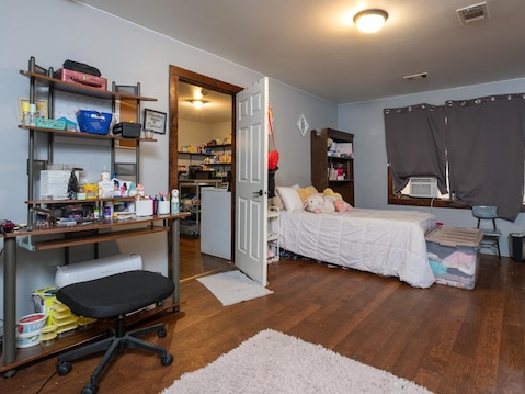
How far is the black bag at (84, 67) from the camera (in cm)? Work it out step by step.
Edge pixels: (62, 63), (101, 72)
Physical size ~ 29.0 cm
Apparent size = sqrt((101 - 62)**2 + (72 - 63)**2) = 40 px
Focal length ~ 300 px
Distance from the camera = focal length * physical size / apparent size = 300 * 29.0 / 40 = 217.5 cm
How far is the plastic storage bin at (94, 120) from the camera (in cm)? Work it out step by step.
Edge pixels: (75, 117), (112, 122)
Physical size ~ 27.1 cm
Apparent size = sqrt((112 - 75)**2 + (122 - 117)**2) = 37 px
Distance from the camera = focal length * physical size / apparent size = 300 * 27.1 / 37 = 219.7 cm
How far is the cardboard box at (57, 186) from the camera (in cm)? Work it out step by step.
Edge pixels: (39, 184), (68, 184)
Physical size ~ 19.6 cm
Apparent size = 68 - 39 = 29 px
Distance from the camera = focal length * physical size / apparent size = 300 * 19.6 / 29 = 202.8 cm
